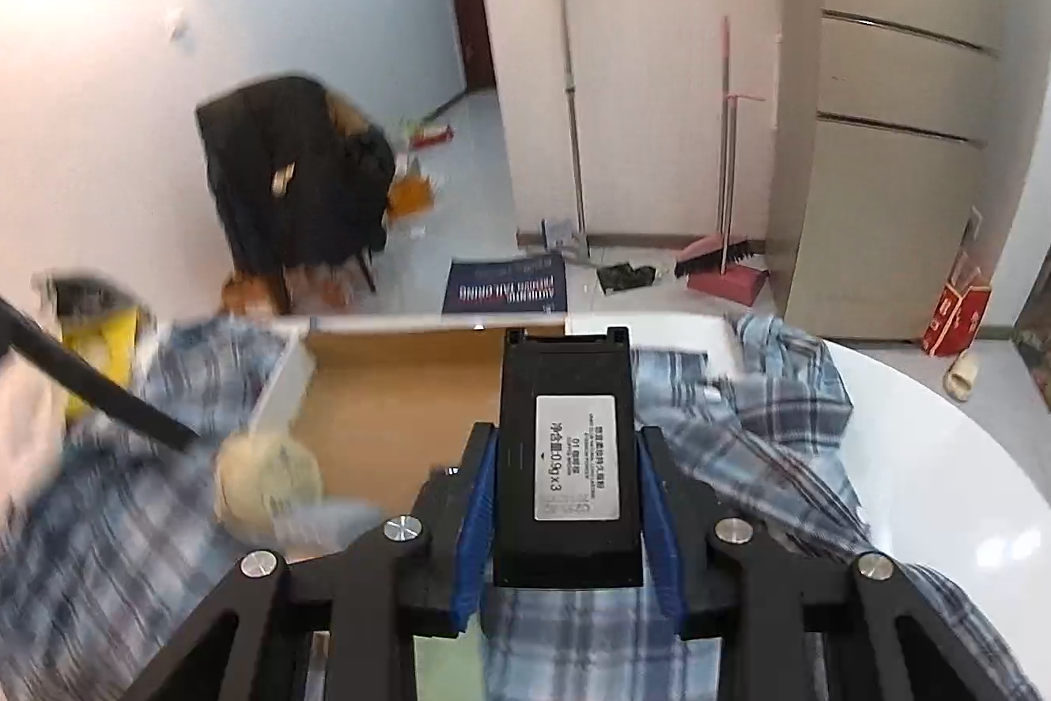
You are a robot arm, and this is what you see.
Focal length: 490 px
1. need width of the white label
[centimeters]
1.9 cm
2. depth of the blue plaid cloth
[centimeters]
19.6 cm
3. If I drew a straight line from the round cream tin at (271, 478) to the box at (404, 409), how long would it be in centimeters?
12.8 cm
